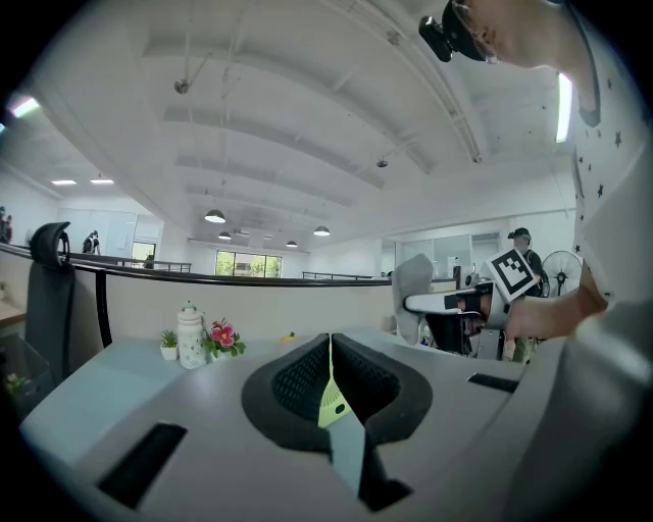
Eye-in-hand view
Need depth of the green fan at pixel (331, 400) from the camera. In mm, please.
approximately 259 mm
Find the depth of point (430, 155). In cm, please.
approximately 251.7 cm
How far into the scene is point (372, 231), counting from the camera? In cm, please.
approximately 464.2 cm
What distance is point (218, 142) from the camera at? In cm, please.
approximately 238.5 cm
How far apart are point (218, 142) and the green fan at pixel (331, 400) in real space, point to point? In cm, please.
approximately 419.0 cm
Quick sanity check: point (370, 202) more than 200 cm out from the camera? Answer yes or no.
yes
